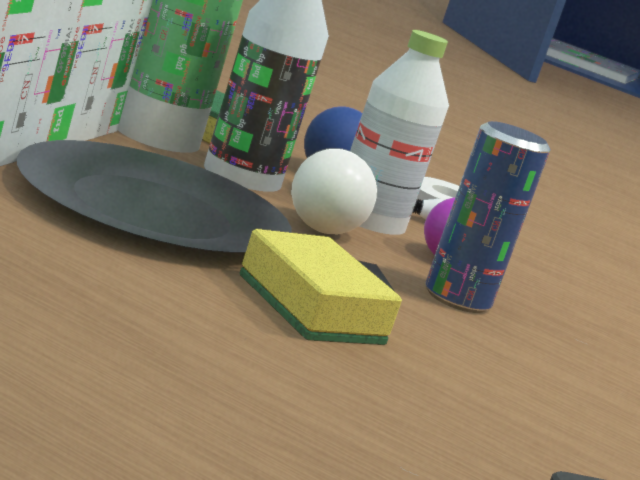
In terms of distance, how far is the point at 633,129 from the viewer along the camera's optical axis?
205.9 centimetres

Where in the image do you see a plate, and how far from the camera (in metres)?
(149, 194), 1.053 metres

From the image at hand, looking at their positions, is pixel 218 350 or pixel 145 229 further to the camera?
pixel 145 229

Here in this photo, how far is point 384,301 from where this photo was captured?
90.2 centimetres

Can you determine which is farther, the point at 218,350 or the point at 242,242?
the point at 242,242

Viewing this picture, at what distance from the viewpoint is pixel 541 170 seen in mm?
1012

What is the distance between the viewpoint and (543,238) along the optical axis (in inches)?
51.39

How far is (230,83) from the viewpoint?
3.796 ft

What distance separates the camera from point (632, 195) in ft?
5.290

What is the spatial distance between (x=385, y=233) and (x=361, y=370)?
30.8 cm

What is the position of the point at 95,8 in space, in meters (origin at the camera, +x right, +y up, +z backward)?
(-0.170, 0.175, -1.070)

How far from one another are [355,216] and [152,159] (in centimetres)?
16.8

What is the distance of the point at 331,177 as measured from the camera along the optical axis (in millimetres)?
1073

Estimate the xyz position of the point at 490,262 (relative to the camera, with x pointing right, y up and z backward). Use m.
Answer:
(0.123, -0.016, -1.020)

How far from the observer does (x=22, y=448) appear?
65.1 cm

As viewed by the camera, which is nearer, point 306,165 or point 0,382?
point 0,382

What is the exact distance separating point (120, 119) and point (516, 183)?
37.6 cm

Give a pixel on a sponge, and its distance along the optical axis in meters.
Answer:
[319, 288], 0.879 meters

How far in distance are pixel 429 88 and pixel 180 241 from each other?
0.937ft
